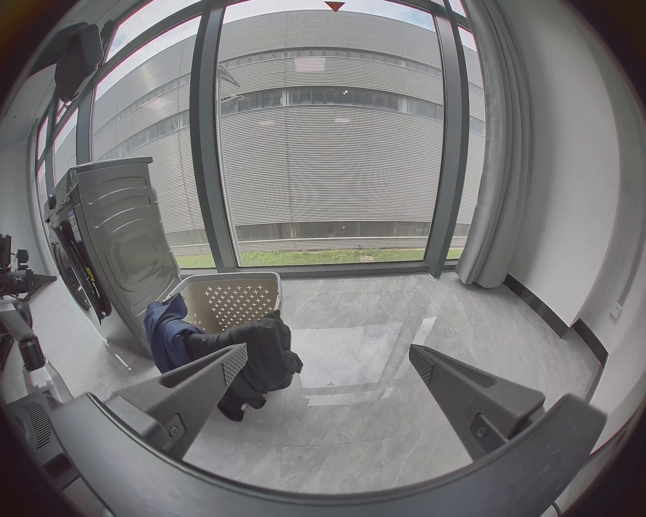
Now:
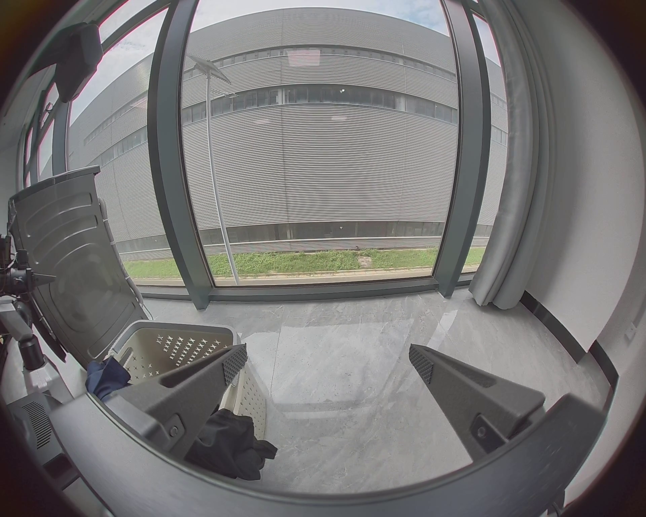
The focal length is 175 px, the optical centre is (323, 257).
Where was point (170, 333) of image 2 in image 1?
[219, 283]
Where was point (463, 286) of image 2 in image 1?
[450, 270]
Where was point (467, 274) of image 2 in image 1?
[452, 260]
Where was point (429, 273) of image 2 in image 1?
[420, 258]
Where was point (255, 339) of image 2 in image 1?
hidden
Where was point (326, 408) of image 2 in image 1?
[335, 351]
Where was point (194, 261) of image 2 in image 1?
[223, 243]
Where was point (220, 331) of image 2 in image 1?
[264, 276]
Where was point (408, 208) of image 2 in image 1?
[400, 201]
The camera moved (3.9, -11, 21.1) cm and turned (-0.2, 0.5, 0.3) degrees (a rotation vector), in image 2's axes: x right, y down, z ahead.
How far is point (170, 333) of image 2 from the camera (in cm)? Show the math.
In image 1: (219, 283)
Lens distortion: too large to triangulate
Depth ≈ 35.9 cm
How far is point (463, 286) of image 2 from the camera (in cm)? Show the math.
In image 1: (450, 270)
Lens distortion: too large to triangulate
Depth ≈ 102.0 cm
